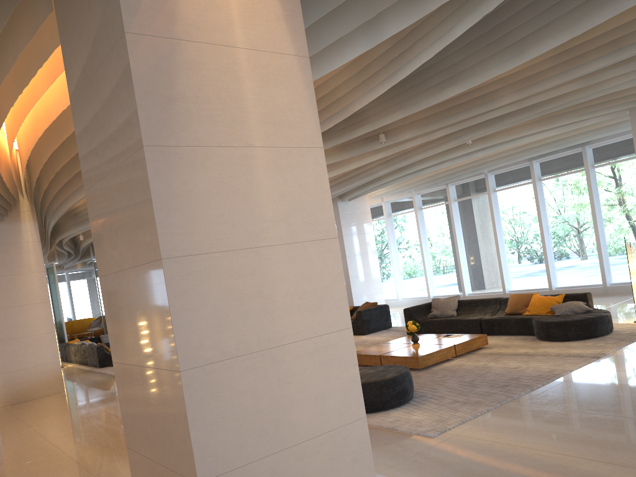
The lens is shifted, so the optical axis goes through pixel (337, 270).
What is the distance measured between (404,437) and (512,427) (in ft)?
3.20

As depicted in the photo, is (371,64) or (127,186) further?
(371,64)

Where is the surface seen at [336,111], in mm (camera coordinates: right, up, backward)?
(-2, 1984, -6880)

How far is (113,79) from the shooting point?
10.6 ft

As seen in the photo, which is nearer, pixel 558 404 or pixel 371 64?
pixel 558 404

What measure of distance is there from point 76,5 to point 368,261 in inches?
533

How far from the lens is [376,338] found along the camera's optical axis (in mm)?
11662

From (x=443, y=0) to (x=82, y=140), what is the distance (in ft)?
9.26

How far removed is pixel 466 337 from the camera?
8739 millimetres

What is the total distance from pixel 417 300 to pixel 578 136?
733 cm

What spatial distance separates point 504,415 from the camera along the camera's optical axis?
533 cm

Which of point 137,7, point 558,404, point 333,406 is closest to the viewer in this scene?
point 137,7

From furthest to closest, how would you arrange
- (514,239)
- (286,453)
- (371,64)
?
(514,239) → (371,64) → (286,453)

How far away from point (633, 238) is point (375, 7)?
411 inches

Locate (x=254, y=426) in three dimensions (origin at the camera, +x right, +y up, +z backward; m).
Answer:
(-0.49, -0.93, -3.27)

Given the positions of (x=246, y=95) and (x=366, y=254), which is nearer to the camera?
(x=246, y=95)

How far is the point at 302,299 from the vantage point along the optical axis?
11.7 feet

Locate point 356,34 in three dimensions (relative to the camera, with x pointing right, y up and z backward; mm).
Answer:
(169, 2090, -4881)

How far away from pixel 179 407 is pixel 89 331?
902 inches

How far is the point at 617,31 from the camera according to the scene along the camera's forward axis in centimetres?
602

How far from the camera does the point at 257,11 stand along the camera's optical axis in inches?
140

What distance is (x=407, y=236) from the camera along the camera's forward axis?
58.6 feet

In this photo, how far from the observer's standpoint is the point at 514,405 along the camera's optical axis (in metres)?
5.58
